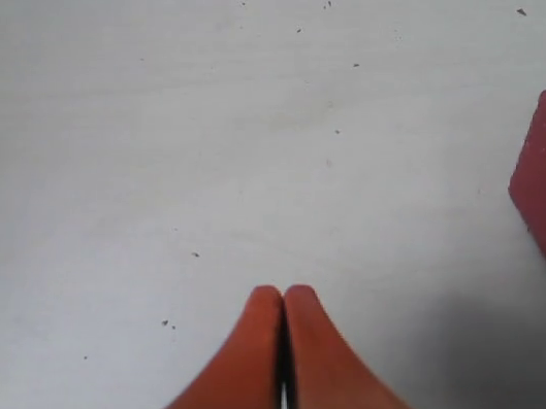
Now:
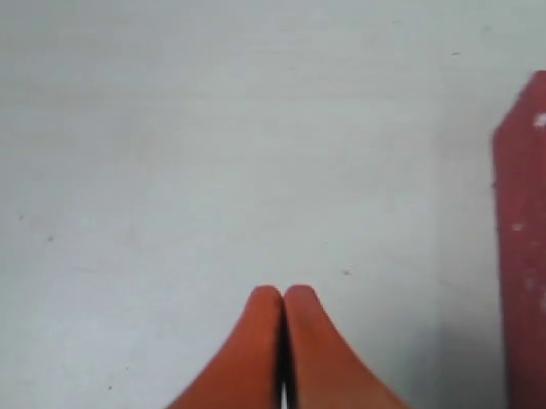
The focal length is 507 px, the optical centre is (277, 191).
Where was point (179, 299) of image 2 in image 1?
[33, 305]
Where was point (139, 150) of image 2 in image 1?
out of view
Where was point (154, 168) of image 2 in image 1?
[1, 180]
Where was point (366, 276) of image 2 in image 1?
[213, 257]
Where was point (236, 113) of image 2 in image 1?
[81, 116]
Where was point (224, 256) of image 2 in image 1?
[76, 257]
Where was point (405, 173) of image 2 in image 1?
[245, 155]
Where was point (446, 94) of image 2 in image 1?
[281, 75]
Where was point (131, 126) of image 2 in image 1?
out of view
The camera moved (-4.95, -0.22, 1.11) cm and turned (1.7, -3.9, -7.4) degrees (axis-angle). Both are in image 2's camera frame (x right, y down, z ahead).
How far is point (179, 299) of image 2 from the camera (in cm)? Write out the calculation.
In image 1: (33, 305)
Lens distortion: small
Without the rotation = (33, 305) rotated by (-1.7, 3.9, 7.4) degrees = (60, 288)
Disparity in x = 60 - 179 = -119 px
Pixels from centre = 60 - 277 = -217 px
Depth = (focal length * move right - pixels from centre * move ahead) / disparity = (507 * (-4.95) - (-217) * 1.11) / (-119) = (-2509.65 - (-240.87)) / (-119) = -2268.78 / (-119) = 19.1 cm
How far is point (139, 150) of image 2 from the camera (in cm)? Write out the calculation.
In image 1: out of view, so can't triangulate
Estimated depth: about 22.0 cm
